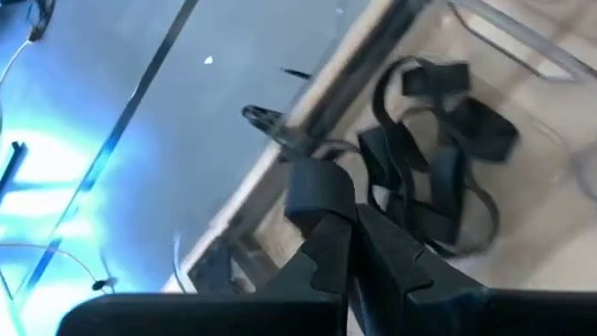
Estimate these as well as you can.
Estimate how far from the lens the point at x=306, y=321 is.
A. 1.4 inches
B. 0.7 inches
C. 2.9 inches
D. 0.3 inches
A
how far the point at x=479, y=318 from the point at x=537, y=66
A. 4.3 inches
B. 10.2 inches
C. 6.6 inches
B
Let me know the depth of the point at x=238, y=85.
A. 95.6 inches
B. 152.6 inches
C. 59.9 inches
C
